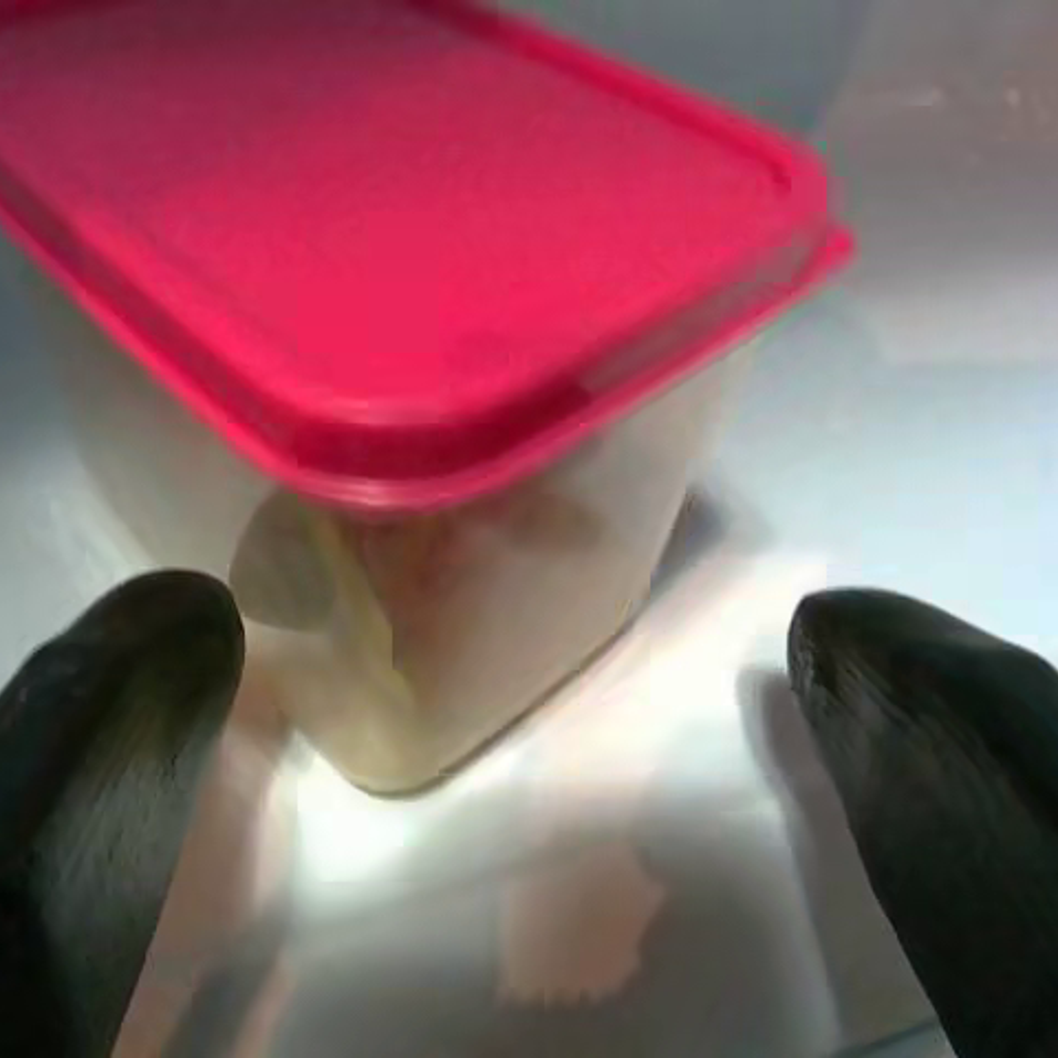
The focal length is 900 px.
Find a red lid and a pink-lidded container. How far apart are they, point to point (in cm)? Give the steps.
Red lid: pixel (406, 236), depth ≈ 8.7 cm
Pink-lidded container: pixel (406, 281), depth ≈ 8.1 cm
Gap in the image plane ≈ 0.6 cm
Depth gap = 8.7 - 8.1 = 0.6 cm
Distance = sqrt(gap in the image plane^2 + depth gap^2) = sqrt(0.6^2 + 0.6^2) = 0.8 cm
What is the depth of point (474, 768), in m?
0.121
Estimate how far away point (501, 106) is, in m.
0.106
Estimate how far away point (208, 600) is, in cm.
9.2
